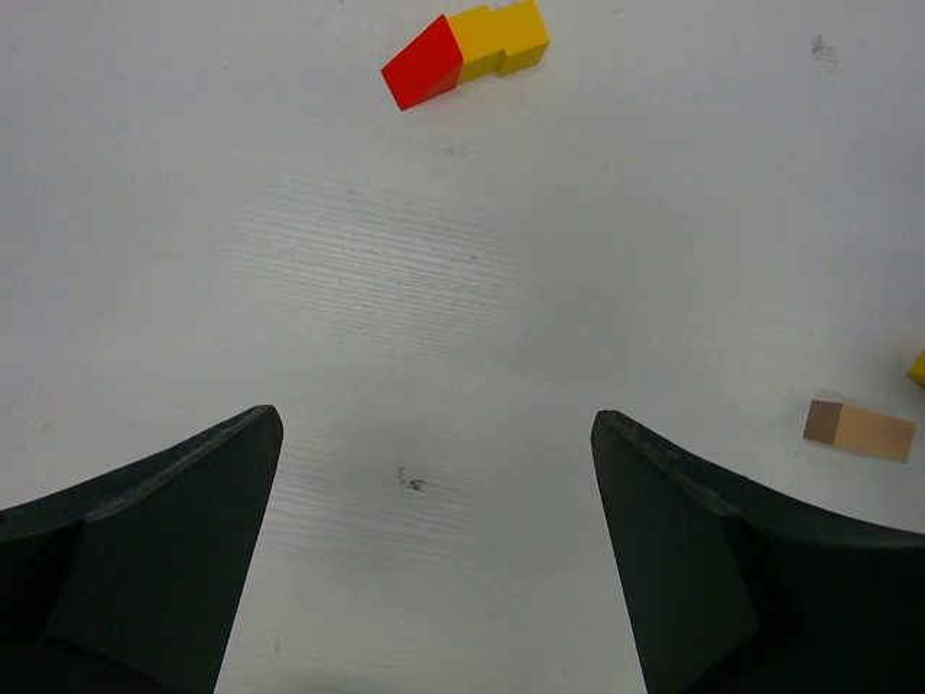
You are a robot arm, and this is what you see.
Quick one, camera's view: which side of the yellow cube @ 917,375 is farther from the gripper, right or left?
right
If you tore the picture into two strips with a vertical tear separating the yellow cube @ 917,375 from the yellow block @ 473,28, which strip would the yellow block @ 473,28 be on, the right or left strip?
left
